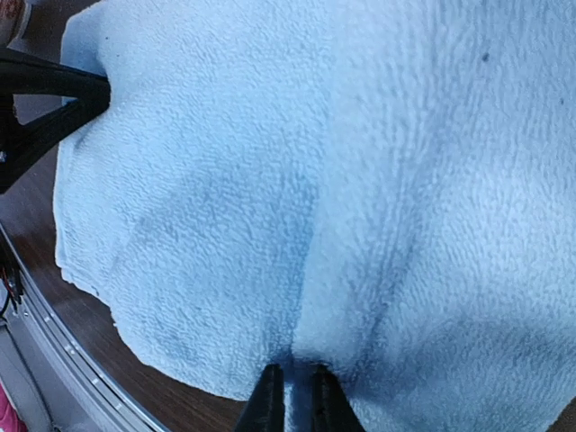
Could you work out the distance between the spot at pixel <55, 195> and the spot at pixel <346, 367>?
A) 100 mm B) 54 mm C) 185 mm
C) 185 mm
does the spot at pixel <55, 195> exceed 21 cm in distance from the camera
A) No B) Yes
A) No
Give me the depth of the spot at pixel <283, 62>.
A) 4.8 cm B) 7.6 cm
B) 7.6 cm
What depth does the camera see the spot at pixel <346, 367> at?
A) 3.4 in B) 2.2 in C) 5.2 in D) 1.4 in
A) 3.4 in
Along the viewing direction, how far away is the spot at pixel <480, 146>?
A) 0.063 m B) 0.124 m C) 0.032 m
A) 0.063 m
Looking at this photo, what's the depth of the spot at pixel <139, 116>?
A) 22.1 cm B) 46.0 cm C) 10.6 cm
C) 10.6 cm
